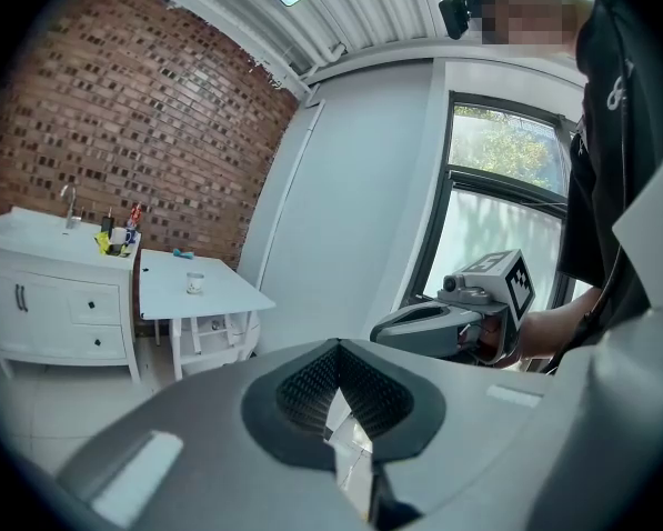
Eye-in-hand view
> Which one's nearer, pixel (x=278, y=340) or pixel (x=331, y=273)?
Pixel (x=331, y=273).
> Is pixel (x=411, y=130) located more distant from the camera compared to pixel (x=191, y=292)?
Yes.
> Straight-line distance, pixel (x=452, y=270) to pixel (x=411, y=130)? (Unit: metres)
0.863 m.
> From where this photo was taken, how far away is pixel (x=452, y=270)? (Unit: metres)
0.854 m.
> Would you say pixel (x=233, y=240) sits under 3 m away from the camera?
Yes.
